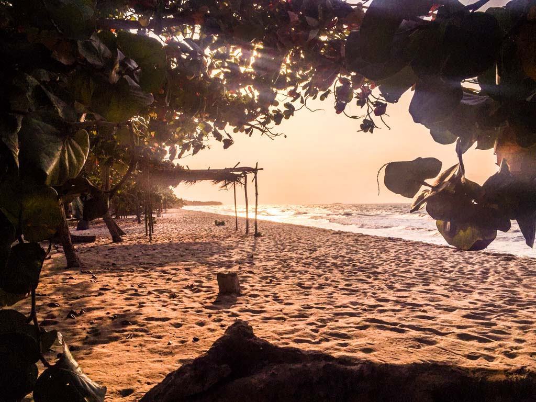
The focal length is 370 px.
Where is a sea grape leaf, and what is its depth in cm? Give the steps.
Position in the image: (468, 124)
Endpoints: (432, 136), (490, 116)
Size in pixels = sqrt((490 - 432)^2 + (136 - 116)^2) = 61 px
Actual size ≈ 17.0 cm
Depth = focal length * actual size / size in pixels = 370 * 17.0 / 61 = 103.1 cm
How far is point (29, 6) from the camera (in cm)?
101.5
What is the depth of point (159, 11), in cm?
150.5
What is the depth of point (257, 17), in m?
1.449
